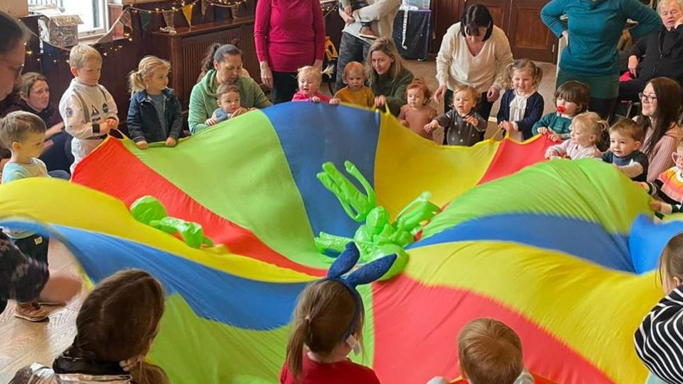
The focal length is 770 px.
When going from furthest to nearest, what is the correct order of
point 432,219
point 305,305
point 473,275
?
point 432,219 → point 473,275 → point 305,305

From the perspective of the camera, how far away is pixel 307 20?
15.2ft

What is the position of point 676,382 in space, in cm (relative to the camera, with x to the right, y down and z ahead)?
(54, 31, 122)

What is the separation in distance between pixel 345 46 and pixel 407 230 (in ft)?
9.56

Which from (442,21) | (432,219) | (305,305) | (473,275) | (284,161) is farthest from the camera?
(442,21)

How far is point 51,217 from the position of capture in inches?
91.3

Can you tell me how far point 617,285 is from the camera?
2314mm

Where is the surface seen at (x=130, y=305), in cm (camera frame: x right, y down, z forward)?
(-40, 22, 147)

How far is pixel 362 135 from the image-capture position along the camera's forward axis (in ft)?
11.9

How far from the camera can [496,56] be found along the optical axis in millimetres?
4477

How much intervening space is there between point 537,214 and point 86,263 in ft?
5.02

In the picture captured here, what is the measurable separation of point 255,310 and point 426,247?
62 centimetres

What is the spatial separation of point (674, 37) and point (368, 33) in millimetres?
2114

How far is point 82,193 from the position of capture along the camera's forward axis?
259cm

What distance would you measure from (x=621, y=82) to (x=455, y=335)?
329cm

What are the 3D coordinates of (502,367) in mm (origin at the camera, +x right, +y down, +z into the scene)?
(337, 367, 1594)

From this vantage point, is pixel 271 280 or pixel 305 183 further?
pixel 305 183

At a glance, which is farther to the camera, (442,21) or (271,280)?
(442,21)

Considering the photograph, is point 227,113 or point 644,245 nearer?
point 644,245

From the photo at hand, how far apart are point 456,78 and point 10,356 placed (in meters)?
2.86

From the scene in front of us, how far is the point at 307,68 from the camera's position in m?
4.07

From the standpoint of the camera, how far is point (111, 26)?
534 centimetres

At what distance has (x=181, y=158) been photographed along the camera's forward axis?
335 cm
